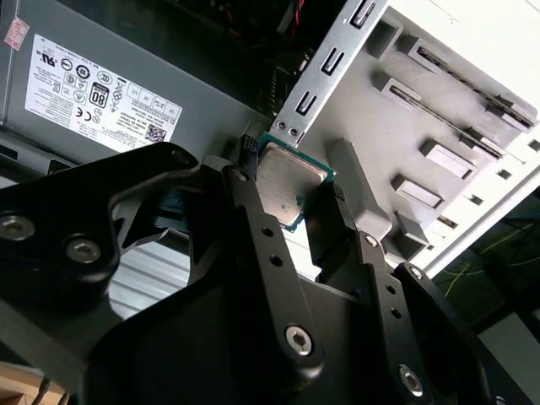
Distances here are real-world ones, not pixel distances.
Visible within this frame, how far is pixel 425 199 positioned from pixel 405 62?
0.151 m

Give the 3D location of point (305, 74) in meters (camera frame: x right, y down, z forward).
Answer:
(0.017, -0.058, 0.153)

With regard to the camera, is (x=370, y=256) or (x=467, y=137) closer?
(x=370, y=256)

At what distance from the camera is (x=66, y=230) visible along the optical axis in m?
0.066

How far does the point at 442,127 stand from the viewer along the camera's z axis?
33.6 cm

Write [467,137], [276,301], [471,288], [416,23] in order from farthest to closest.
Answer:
[471,288] > [467,137] > [416,23] > [276,301]

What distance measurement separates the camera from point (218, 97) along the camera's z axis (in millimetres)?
175

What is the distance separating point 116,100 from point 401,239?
0.341 metres

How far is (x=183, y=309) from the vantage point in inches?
2.68

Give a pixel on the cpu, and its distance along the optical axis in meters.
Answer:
(291, 179), 0.147 meters

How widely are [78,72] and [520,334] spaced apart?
2034 mm

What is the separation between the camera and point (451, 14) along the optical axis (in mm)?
289

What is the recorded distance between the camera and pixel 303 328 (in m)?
0.066

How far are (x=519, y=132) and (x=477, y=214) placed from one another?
107 millimetres

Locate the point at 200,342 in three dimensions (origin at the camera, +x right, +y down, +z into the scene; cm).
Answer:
(-1.3, 2.7, 6.4)

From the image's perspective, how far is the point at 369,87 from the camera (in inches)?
12.54

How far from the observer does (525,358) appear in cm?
152.3

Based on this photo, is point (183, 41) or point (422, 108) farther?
point (422, 108)
